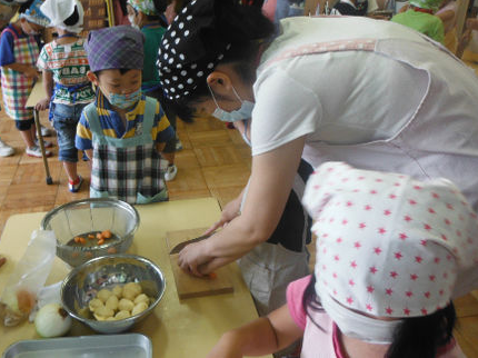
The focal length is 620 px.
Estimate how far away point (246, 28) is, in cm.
137.9
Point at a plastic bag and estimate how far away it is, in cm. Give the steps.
Position in the image: (27, 279)
Edges: (5, 325), (50, 231)
Size in the image = sqrt((50 - 5)^2 + (325 - 231)^2) = 104 px
True size: about 25.0 cm
Distance = focal length * true size / size in the image = 620 * 25.0 / 104 = 149.0 cm
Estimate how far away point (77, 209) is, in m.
1.715
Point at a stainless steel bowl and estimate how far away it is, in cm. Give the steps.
Position in the image: (109, 279)
Edges: (62, 300), (162, 275)
Size in the image = sqrt((162 - 62)^2 + (300 - 275)^2) = 103 px
True size: about 25.0 cm
Distance = focal length * true size / size in the image = 620 * 25.0 / 103 = 150.5 cm
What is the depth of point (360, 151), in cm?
138.7
